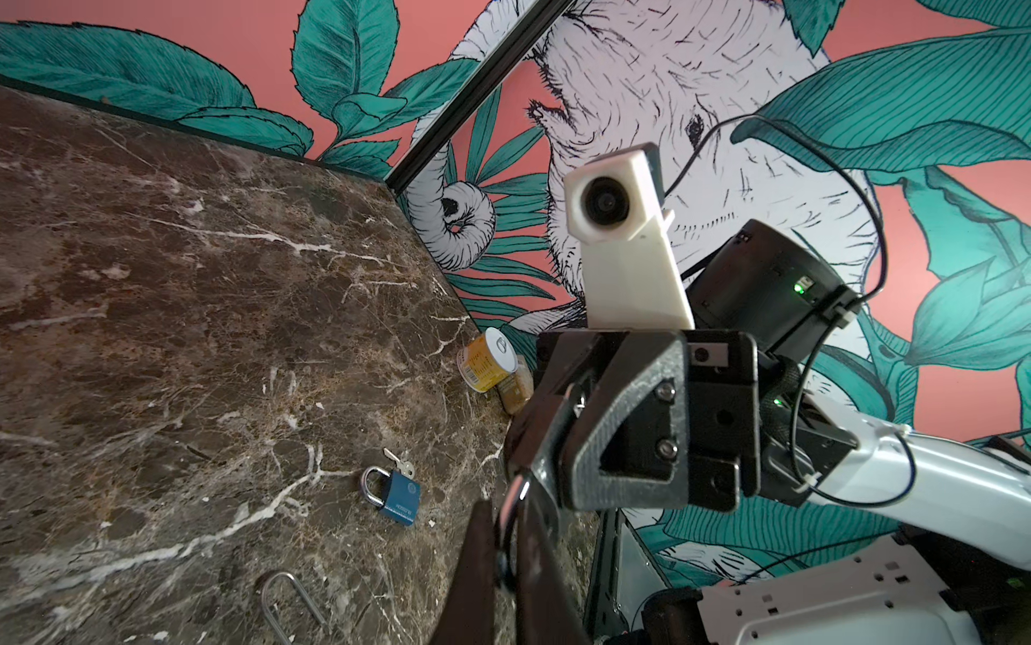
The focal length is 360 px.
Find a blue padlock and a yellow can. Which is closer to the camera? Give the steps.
Blue padlock: pixel (399, 507), depth: about 33.5 cm
Yellow can: pixel (488, 357), depth: about 53.2 cm
Compare the depths: 33.5 < 53.2
Answer: blue padlock
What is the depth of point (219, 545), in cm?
23.5
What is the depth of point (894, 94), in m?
0.49
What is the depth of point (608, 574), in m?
0.56
